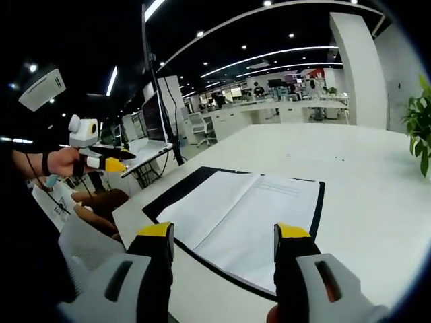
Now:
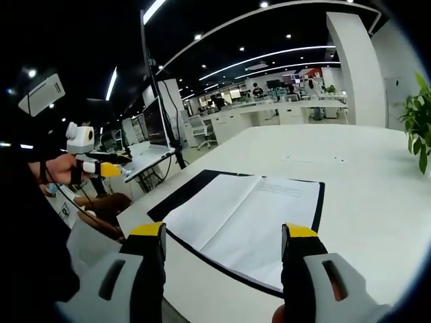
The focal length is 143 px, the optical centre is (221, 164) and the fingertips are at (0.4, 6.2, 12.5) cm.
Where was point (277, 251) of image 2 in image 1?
[274, 252]
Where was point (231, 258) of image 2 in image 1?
[225, 258]
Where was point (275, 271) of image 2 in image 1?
[269, 273]
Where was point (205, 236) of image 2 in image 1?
[200, 234]
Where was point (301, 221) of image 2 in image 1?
[298, 220]
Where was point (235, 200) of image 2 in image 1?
[232, 198]
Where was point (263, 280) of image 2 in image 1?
[257, 282]
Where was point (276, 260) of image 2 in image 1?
[271, 261]
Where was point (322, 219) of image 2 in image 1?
[321, 218]
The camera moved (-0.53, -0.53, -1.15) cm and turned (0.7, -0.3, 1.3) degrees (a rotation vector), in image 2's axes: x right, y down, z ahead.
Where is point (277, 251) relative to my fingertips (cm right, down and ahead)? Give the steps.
Match in image 1: (274, 252)
Lens distortion: too large to triangulate
Depth ≈ 20.3 cm
Right of the camera ≈ 10.0 cm
Down from the camera ≈ 15.2 cm
From the fingertips = (right, down, depth) − fingertips = (10.0, 15.2, 20.3) − (0.4, 6.2, 12.5) = (9.6, 9.0, 7.8) cm
Between the fingers? no
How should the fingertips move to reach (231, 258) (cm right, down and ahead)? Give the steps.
Match in image 1: (225, 258)
Lens distortion: too large to triangulate
Depth ≈ 22.1 cm
Right of the camera ≈ 1.9 cm
Down from the camera ≈ 17.1 cm
From the fingertips = (right, down, depth) − fingertips = (1.9, 17.1, 22.1) − (0.4, 6.2, 12.5) = (1.5, 10.9, 9.6) cm
Between the fingers? no
